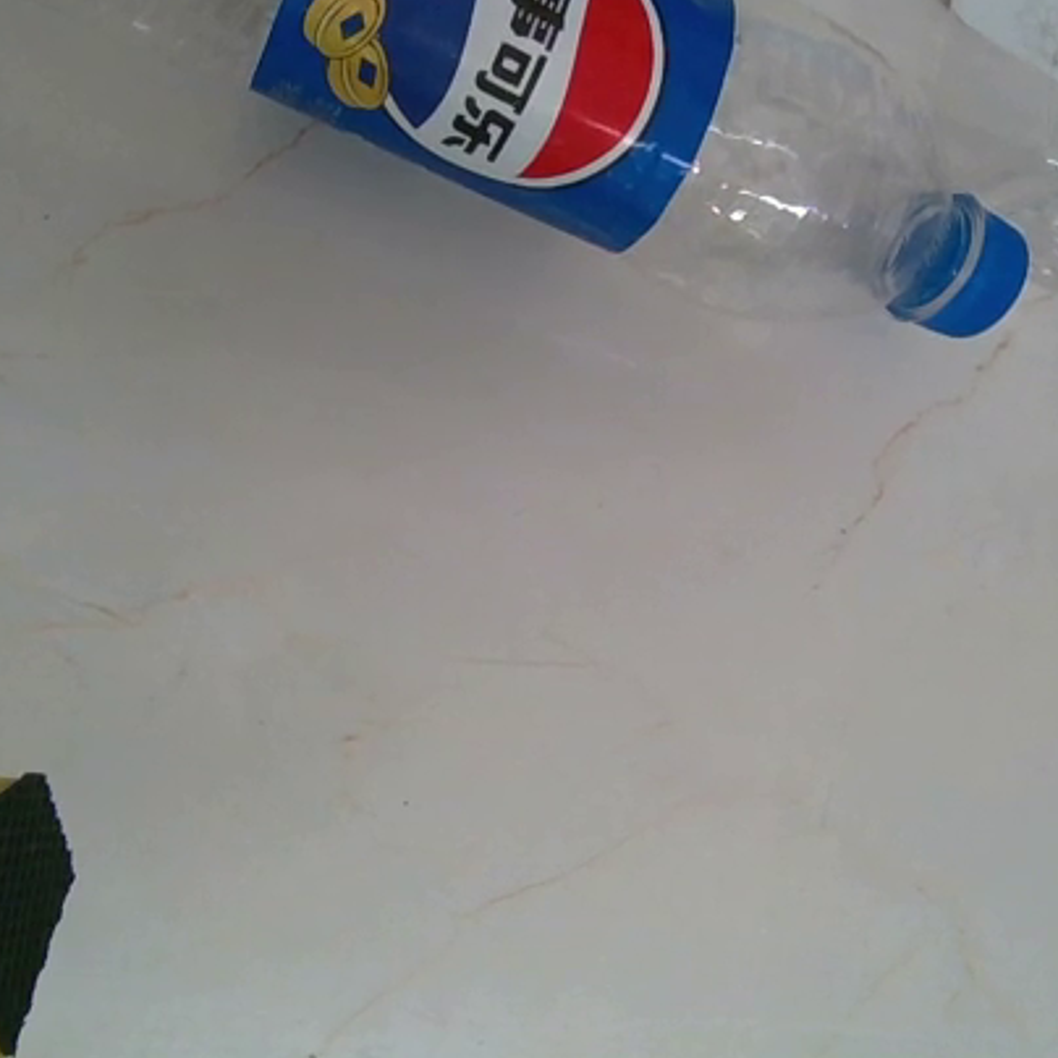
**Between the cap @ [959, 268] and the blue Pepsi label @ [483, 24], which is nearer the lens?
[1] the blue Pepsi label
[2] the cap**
1

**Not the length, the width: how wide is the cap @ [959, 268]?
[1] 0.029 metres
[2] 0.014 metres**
1

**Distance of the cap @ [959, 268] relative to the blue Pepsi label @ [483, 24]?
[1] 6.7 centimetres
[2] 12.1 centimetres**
2

